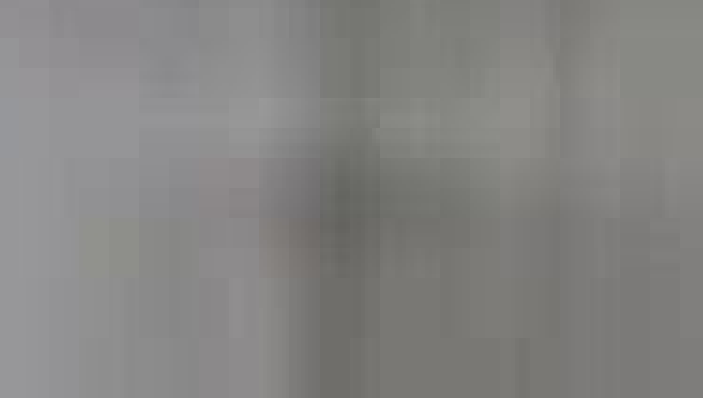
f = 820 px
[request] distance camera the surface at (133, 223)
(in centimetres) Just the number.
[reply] 25
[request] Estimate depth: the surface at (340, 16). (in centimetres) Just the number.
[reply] 25
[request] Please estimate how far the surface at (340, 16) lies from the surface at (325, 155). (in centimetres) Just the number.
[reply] 4
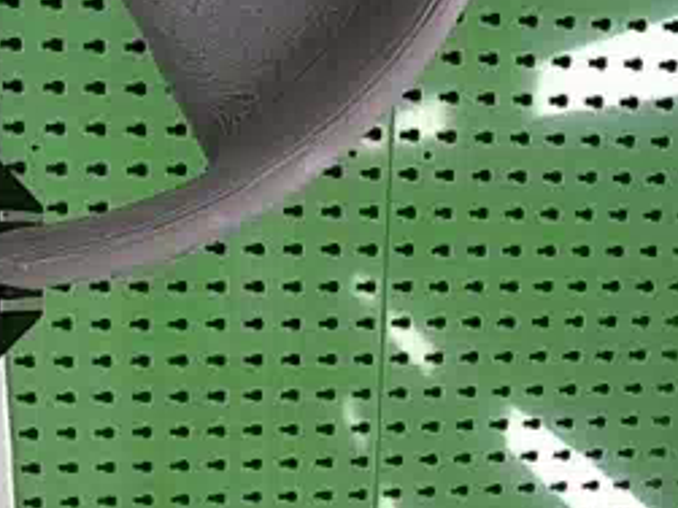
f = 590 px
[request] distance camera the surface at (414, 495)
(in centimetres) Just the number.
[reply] 86
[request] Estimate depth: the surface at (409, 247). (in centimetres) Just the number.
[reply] 82
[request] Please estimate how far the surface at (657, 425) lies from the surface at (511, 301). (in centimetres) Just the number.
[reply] 31
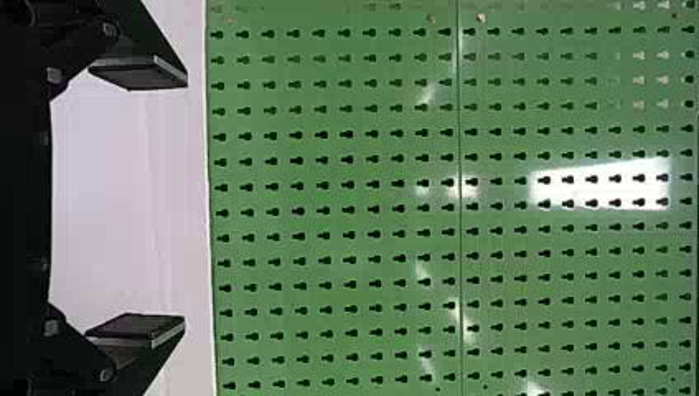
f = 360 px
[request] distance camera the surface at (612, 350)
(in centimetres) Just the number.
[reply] 75
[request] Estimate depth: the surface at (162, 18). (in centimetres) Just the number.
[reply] 70
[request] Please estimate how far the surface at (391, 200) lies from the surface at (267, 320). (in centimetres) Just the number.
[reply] 36
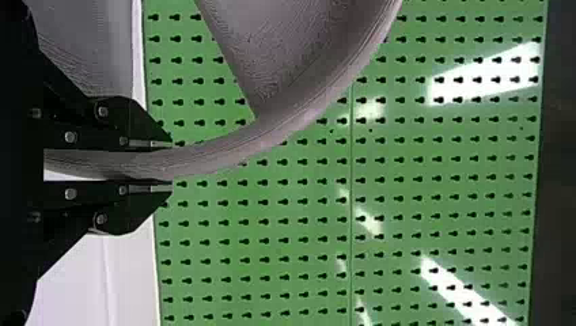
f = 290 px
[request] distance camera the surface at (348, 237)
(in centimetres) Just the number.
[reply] 77
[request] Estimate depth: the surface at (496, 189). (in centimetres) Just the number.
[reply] 78
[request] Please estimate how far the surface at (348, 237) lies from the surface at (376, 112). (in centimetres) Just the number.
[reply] 33
